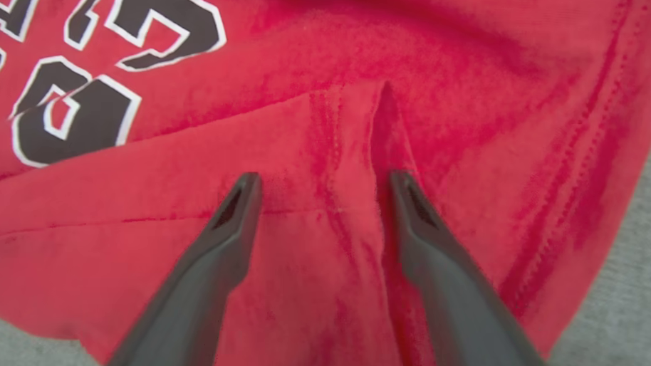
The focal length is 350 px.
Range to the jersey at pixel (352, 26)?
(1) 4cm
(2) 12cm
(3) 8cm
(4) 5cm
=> (2) 12cm
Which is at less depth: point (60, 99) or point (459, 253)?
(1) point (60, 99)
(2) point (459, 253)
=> (2) point (459, 253)
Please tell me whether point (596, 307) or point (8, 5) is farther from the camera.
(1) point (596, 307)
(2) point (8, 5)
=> (2) point (8, 5)
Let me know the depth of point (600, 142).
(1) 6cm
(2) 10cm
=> (2) 10cm
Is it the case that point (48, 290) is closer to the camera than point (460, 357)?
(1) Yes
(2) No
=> (2) No
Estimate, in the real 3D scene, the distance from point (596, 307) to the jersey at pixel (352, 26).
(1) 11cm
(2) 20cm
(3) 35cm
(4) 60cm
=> (1) 11cm
